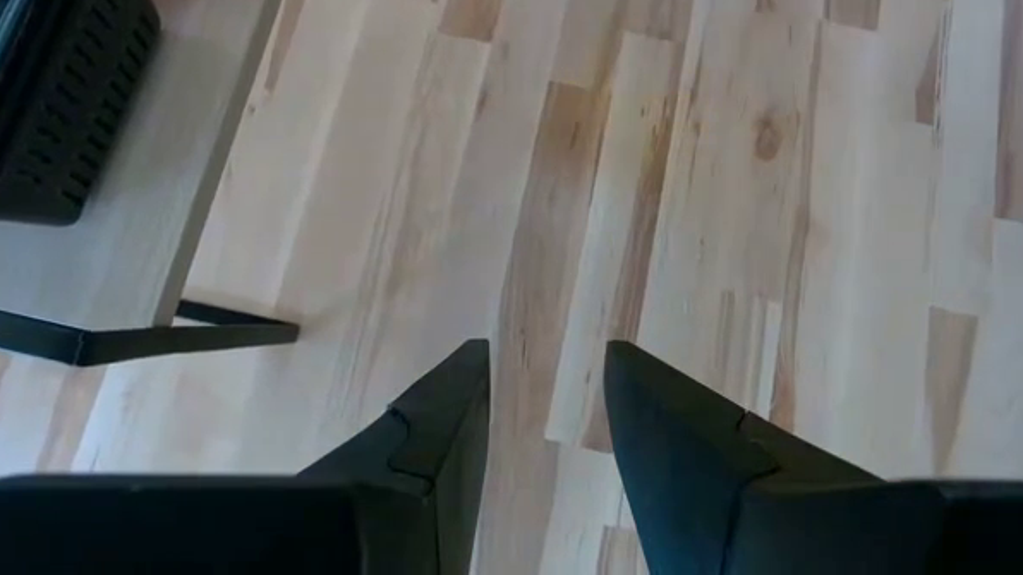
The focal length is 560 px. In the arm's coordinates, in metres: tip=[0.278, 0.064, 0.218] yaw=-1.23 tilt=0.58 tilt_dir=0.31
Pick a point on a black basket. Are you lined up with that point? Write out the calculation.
Black basket: pixel (40, 117)
Where the gripper would land: (519, 390)
Error right in the image ≈ -0.146 m
Error up in the image ≈ 0.075 m
Image right, in the arm's axes = (cos(yaw), sin(yaw)) = (cos(-1.23), sin(-1.23)) = (0.334, -0.942)
Image up, in the arm's axes = (-sin(yaw), cos(yaw)) = (0.942, 0.334)
Move = error right * image right + error up * image up = -0.146 * (0.334, -0.942) + 0.075 * (0.942, 0.334) = (0.022, 0.163) m
Target = tip + move = (0.278, 0.064) + (0.022, 0.163) = (0.300, 0.227) m
Length of the move = sqrt(0.022^2 + 0.163^2) = 0.164 m
Lined up (within 0.02 m)? 0.164 >= 0.02, so no
